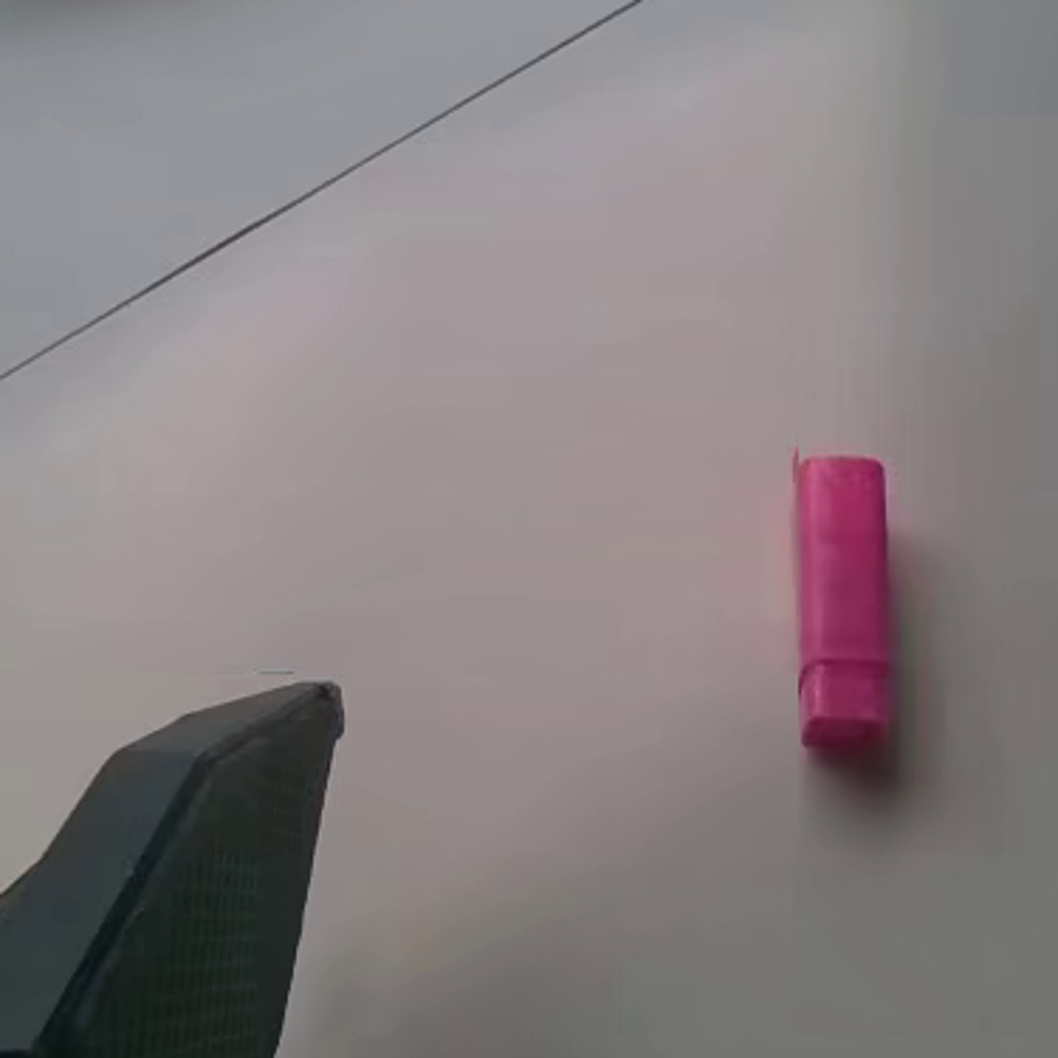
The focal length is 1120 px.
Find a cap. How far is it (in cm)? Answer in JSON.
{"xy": [844, 593], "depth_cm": 12.0}
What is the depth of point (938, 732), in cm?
12.6
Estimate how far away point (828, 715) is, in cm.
11.6
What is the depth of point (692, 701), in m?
0.130
